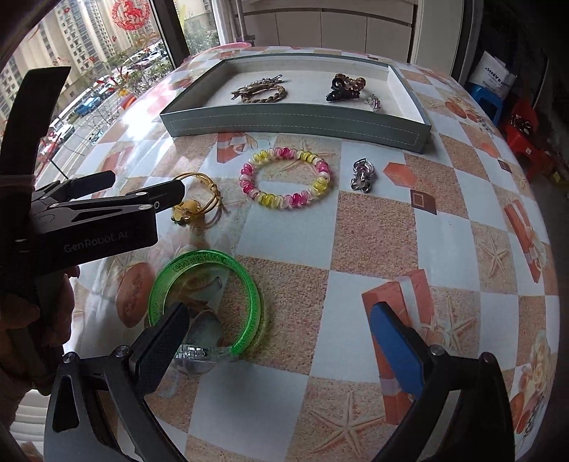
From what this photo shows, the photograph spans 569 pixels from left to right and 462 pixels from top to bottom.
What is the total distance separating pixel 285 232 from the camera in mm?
151

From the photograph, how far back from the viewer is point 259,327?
124 mm

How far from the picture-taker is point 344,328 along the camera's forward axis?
0.390ft

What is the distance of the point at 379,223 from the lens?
0.485ft

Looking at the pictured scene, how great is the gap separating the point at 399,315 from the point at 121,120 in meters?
0.48

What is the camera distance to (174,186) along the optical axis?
14.1 cm

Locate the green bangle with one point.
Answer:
(208, 299)

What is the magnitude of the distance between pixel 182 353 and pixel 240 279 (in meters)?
0.06

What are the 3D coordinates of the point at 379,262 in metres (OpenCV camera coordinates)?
(0.067, 0.013, 0.135)

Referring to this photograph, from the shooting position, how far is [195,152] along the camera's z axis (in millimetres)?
205

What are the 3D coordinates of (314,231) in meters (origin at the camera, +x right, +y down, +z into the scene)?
(0.024, -0.007, 0.150)

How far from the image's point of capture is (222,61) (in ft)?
0.92

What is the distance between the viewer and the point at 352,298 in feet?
0.41

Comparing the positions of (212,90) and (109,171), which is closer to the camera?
(109,171)

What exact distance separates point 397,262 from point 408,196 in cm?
6.3

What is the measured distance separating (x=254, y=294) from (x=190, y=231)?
75mm

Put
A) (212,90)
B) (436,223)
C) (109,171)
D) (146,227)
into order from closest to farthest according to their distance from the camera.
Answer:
(146,227) → (436,223) → (109,171) → (212,90)

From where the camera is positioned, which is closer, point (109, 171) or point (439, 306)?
point (439, 306)
